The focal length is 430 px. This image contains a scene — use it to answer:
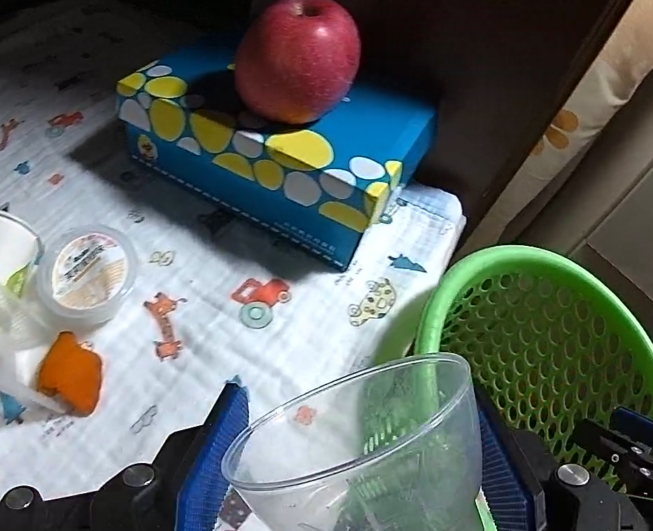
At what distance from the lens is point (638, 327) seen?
31.4cm

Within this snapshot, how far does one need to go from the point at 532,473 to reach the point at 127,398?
0.231 m

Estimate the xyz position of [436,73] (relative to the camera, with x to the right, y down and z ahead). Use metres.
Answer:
(0.094, -0.169, 0.344)

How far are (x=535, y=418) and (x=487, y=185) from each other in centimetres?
25.6

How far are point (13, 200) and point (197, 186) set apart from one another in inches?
6.62

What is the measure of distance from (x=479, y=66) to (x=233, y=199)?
23.1cm

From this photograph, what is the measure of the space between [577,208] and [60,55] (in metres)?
0.850

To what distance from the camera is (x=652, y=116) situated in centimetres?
50.6

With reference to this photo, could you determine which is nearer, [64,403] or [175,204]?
[64,403]

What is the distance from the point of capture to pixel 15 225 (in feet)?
0.734

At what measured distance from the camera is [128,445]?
21.5 centimetres

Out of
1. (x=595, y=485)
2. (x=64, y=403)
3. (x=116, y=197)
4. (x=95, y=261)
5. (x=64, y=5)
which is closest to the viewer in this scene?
(x=595, y=485)

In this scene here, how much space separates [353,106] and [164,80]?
0.487ft

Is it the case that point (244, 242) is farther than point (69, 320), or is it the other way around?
point (244, 242)

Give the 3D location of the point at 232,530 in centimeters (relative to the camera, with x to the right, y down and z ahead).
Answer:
(-5.3, 14.3, 19.9)

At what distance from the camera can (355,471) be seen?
0.077m

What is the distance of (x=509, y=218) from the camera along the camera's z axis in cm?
75.3

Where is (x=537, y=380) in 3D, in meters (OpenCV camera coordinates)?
(0.223, 0.122, 0.408)

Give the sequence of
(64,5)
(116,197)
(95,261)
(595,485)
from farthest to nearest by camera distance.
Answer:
(64,5)
(116,197)
(95,261)
(595,485)

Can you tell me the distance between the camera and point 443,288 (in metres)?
0.270

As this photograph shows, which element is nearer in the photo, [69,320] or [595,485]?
[595,485]

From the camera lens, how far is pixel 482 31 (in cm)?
30.0

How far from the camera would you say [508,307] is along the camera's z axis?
0.362m
